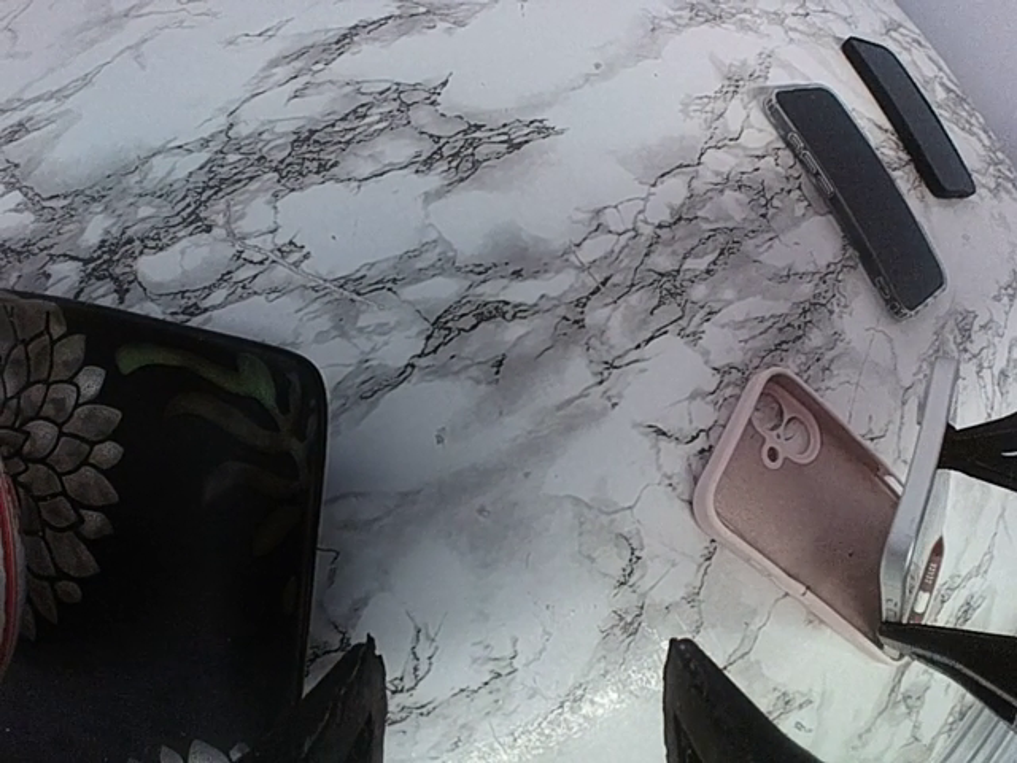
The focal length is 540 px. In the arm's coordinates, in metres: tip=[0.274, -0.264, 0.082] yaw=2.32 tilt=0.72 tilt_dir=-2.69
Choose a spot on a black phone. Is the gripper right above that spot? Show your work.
Black phone: at (938, 159)
Where the gripper would land: (466, 612)
Error right in the picture: about 0.341 m
Error up in the picture: about 0.267 m
Picture right, in the arm's axes = (cos(yaw), sin(yaw)) = (cos(2.32), sin(2.32)) = (-0.681, 0.732)
Picture up, in the arm's axes = (-sin(yaw), cos(yaw)) = (-0.732, -0.681)
Move = error right * picture right + error up * picture up = 0.341 * (-0.681, 0.732) + 0.267 * (-0.732, -0.681) = (-0.428, 0.068) m
Goal = tip + move = (0.274, -0.264) + (-0.428, 0.068) = (-0.154, -0.196) m
Length of the move = sqrt((-0.428)^2 + 0.068^2) = 0.433 m
Lined up (within 0.02 m)? 0.433 >= 0.02, so no
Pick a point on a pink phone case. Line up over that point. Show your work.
Pink phone case: at (796, 493)
Where the gripper would land: (466, 612)
Error right in the picture: about 0.137 m
Error up in the picture: about 0.036 m
Picture right, in the arm's axes = (cos(yaw), sin(yaw)) = (cos(2.32), sin(2.32)) = (-0.681, 0.732)
Picture up, in the arm's axes = (-sin(yaw), cos(yaw)) = (-0.732, -0.681)
Move = error right * picture right + error up * picture up = 0.137 * (-0.681, 0.732) + 0.036 * (-0.732, -0.681) = (-0.120, 0.076) m
Goal = tip + move = (0.274, -0.264) + (-0.120, 0.076) = (0.154, -0.188) m
Length of the move = sqrt((-0.120)^2 + 0.076^2) = 0.142 m
Lined up already (within 0.02 m)? 0.142 >= 0.02, so no
